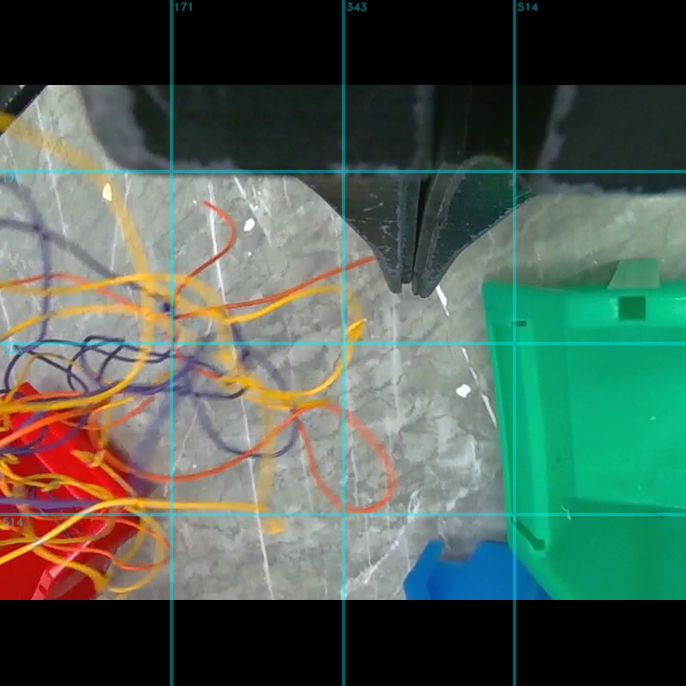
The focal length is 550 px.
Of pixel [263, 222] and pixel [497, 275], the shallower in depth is pixel [497, 275].
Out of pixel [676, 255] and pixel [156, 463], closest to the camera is pixel [676, 255].
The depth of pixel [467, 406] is 26.4 centimetres.
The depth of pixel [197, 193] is 31.0 centimetres.
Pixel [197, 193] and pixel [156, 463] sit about 19.4 centimetres from each other.
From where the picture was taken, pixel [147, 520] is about 41.9 centimetres away.
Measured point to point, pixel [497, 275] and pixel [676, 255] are 7.1 centimetres apart.
